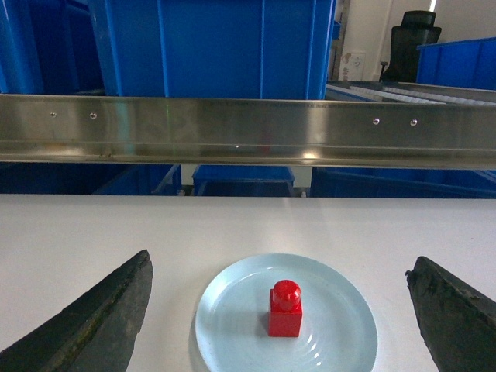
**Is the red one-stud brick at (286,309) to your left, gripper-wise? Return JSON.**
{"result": false}

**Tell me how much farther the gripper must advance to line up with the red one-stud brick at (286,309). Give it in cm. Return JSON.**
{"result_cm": 11.8}

